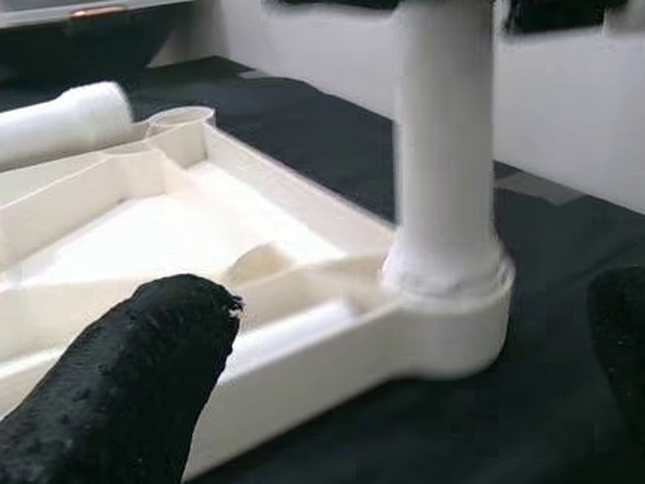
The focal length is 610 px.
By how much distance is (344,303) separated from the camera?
26.5 cm

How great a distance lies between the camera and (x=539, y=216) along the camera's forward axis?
1.228 feet

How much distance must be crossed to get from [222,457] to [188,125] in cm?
32.9

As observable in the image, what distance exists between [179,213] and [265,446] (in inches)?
8.75

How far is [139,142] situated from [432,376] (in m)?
0.320

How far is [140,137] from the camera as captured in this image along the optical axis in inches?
19.19

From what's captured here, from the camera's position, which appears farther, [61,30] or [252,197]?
[61,30]

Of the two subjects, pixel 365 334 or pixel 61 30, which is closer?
pixel 365 334

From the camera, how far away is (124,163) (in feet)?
1.489

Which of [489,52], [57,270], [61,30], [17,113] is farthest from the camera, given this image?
[61,30]

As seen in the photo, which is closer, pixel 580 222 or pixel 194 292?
pixel 194 292

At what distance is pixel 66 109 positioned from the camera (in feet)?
1.506

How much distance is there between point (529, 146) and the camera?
45.3 centimetres

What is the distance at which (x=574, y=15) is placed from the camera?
0.603 ft

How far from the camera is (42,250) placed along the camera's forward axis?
0.374 m

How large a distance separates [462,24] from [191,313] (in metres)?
0.161

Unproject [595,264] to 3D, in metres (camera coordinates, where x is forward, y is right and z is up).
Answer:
(0.318, 0.146, -0.012)

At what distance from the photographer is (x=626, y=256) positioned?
0.325 m

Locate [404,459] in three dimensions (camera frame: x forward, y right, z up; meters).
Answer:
(0.212, 0.029, -0.076)

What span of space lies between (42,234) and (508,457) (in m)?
0.302

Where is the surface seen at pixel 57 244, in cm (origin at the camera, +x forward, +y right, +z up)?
(37.9, -16.0, -0.2)

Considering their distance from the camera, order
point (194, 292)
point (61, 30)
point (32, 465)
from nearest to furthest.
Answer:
point (32, 465), point (194, 292), point (61, 30)

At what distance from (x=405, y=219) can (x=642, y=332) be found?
17.9 cm
